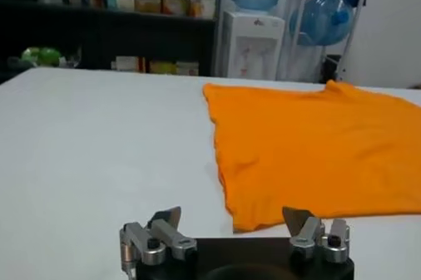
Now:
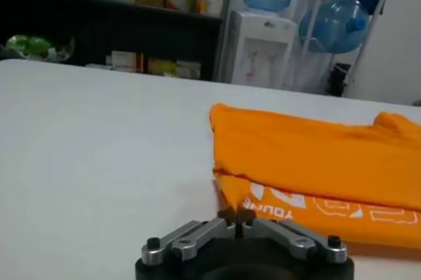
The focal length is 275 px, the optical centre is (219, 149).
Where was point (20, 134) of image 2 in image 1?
[54, 120]
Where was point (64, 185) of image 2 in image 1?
[89, 150]
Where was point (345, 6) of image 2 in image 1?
[330, 0]
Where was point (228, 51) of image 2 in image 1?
[223, 49]
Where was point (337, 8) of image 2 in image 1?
[322, 3]
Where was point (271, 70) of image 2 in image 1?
[264, 65]
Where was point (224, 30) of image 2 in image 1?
[217, 30]
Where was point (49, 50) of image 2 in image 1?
[60, 59]
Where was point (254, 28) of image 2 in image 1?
[244, 27]
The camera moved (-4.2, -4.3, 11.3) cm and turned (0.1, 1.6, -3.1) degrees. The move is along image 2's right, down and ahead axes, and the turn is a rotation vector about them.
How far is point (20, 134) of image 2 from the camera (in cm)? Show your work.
Same point in image 1: (54, 120)
Lens distortion: small
Without the rotation = (54, 120) rotated by (-0.1, -1.6, 3.1) degrees = (45, 111)
Disparity in x = 45 − 20 = 25 px
Pixels from centre = 45 − 219 = -174 px
Depth = (focal length × move right − pixels from centre × move ahead) / disparity = (275 × (-4.2) − (-174) × 11.3) / 25 = (-1155 − (-1966.2)) / 25 = 811.2 / 25 = 32.4 cm
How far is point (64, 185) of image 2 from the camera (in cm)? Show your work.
Same point in image 1: (89, 150)
Lens distortion: small
Without the rotation = (89, 150) rotated by (-0.1, -1.6, 3.1) degrees = (80, 143)
Disparity in y = 143 − 185 = -42 px
Pixels from centre = 143 − 149 = -6 px
Depth = (focal length × move down − pixels from centre × move ahead) / disparity = (275 × (-4.3) − (-6) × 11.3) / (-42) = (-1182.5 − (-67.8)) / (-42) = -1114.7 / (-42) = 26.5 cm
